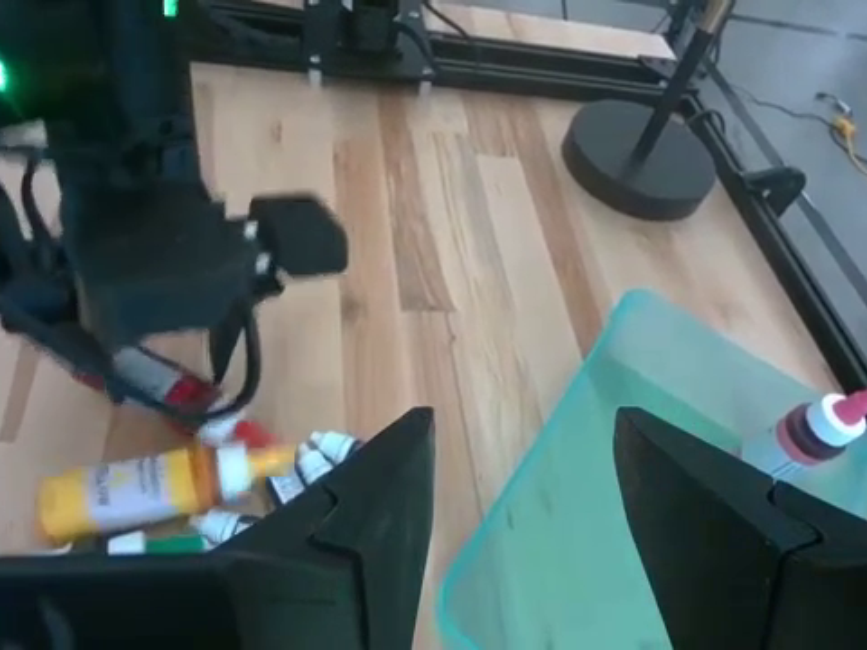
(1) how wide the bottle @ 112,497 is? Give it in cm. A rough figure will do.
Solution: 3
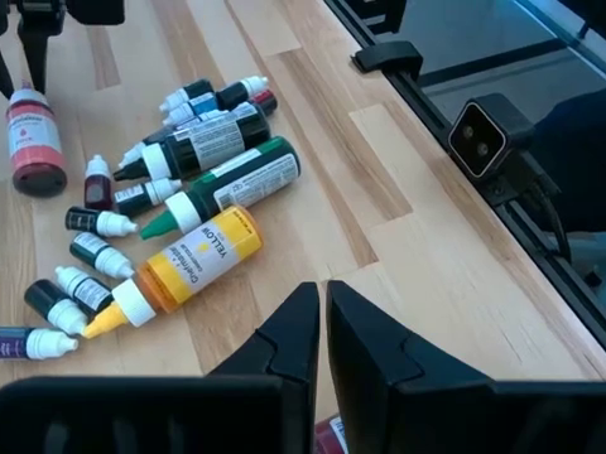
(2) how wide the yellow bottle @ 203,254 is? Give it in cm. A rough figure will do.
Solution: 3
